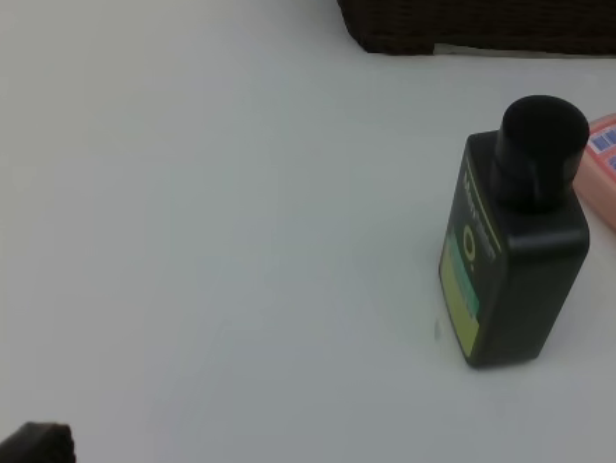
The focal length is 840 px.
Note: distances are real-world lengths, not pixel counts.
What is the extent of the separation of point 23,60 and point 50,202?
116mm

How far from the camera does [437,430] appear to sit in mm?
384

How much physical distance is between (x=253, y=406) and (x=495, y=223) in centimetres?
14.1

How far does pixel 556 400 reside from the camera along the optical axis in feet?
1.290

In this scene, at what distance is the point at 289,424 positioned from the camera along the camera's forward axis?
1.263 feet

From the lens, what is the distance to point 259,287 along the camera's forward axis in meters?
0.429

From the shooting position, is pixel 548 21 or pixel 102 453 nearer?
pixel 102 453

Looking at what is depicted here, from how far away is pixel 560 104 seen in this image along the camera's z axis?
0.325 metres

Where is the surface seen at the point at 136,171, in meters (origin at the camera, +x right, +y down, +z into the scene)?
(-0.095, -0.033, 0.474)

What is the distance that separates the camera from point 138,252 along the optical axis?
1.447 ft

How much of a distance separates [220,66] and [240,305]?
17.4cm

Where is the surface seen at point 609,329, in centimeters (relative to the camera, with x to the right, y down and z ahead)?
(14.9, 4.8, 41.7)

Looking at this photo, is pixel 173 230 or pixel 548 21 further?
pixel 548 21

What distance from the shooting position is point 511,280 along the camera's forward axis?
1.101 ft

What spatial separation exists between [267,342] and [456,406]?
0.310 ft

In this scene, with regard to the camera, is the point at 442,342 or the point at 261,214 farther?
the point at 261,214

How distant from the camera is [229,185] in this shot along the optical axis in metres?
0.469

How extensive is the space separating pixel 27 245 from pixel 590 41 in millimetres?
347

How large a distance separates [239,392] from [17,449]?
0.288 m

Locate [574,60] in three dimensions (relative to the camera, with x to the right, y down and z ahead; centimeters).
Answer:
(16.8, -10.7, 53.2)

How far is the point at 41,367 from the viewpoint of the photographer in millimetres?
401

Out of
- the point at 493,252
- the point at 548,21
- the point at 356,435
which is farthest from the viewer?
the point at 548,21

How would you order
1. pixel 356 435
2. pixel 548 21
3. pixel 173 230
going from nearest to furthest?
pixel 356 435, pixel 173 230, pixel 548 21
